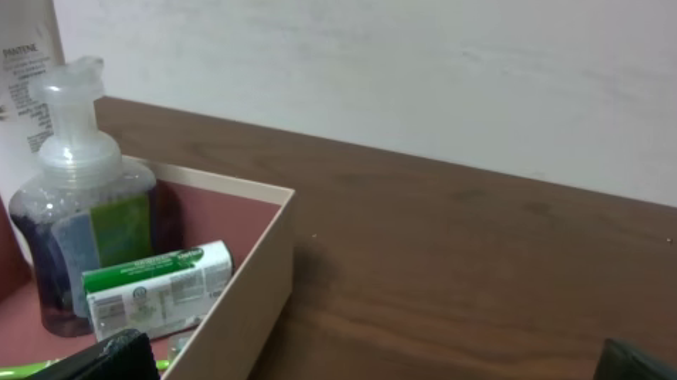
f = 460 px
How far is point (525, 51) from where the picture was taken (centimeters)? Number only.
51.1
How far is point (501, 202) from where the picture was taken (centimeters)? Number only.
52.4
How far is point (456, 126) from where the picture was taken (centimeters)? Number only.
57.6
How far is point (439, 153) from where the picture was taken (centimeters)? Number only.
59.9
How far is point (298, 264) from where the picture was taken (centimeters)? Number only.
39.6
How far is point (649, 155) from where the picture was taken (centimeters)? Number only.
52.0
